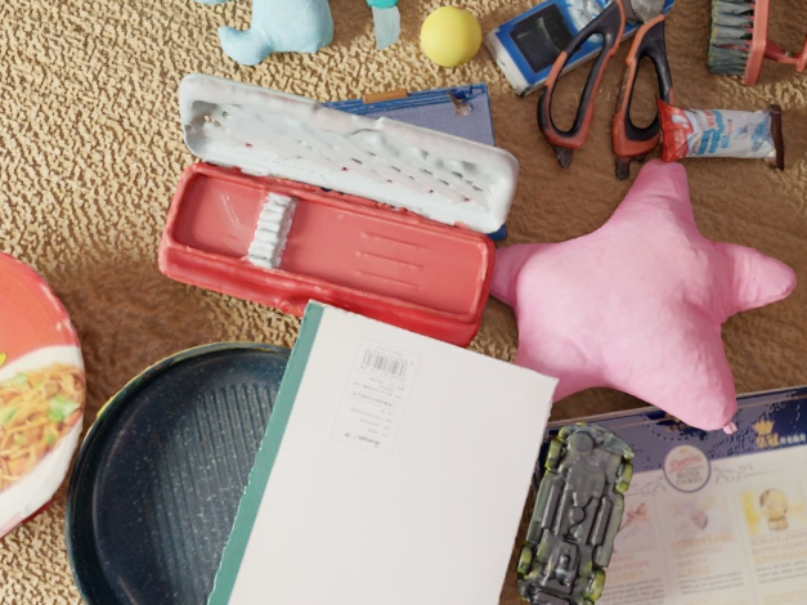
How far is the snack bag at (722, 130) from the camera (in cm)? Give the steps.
Opposite edges: (661, 132), (782, 137)
Actual span ≈ 7.8 cm
Span in the image = sqrt((782 - 661)^2 + (137 - 132)^2) = 121 px
Focal length ≈ 1180 px
Distance = focal length * actual span / span in the image = 1180 * 7.8 / 121 = 76.1 cm
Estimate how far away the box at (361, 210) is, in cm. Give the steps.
Opposite edges: (179, 178), (495, 256)
Actual span ≈ 19.4 cm
Span in the image = sqrt((495 - 179)^2 + (256 - 178)^2) = 325 px
Distance = focal length * actual span / span in the image = 1180 * 19.4 / 325 = 70.4 cm
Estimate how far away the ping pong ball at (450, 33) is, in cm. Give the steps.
Opposite edges: (419, 36), (482, 36)
Actual span ≈ 4.2 cm
Span in the image = 482 - 419 = 63 px
Distance = focal length * actual span / span in the image = 1180 * 4.2 / 63 = 78.7 cm
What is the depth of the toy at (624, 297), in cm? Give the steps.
Opposite edges: (491, 288), (795, 288)
Actual span ≈ 18.1 cm
Span in the image = 795 - 491 = 304 px
Distance = focal length * actual span / span in the image = 1180 * 18.1 / 304 = 70.3 cm
